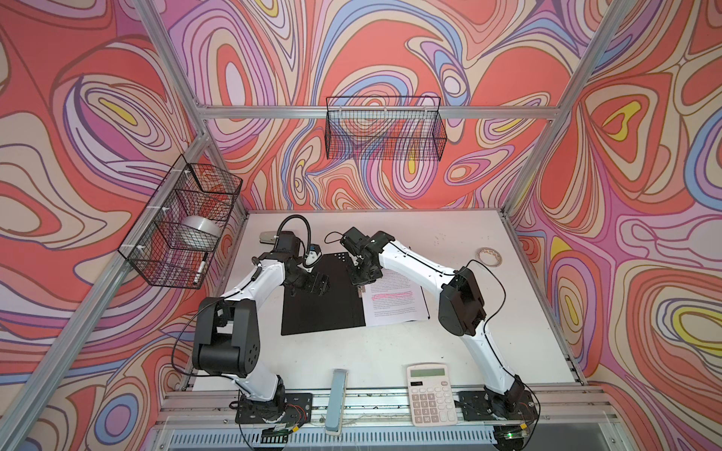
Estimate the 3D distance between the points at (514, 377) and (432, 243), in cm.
57.1
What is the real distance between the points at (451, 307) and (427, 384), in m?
0.343
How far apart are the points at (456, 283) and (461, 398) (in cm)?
38.1
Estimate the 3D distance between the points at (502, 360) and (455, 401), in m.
0.202
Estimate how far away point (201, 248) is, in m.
0.767
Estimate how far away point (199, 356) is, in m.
0.461
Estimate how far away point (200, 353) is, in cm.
45.5
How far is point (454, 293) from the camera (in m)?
0.548
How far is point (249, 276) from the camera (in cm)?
57.5
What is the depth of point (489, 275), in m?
0.600
